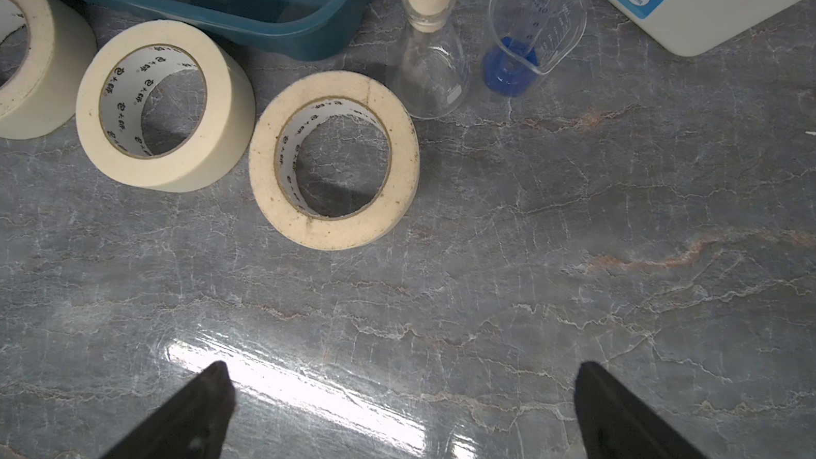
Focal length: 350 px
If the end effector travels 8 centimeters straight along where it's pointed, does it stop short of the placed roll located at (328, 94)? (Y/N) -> Y
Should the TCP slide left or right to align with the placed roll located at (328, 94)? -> left
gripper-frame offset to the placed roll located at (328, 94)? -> 5.3 centimeters left, then 3.1 centimeters up, then 18.3 centimeters forward
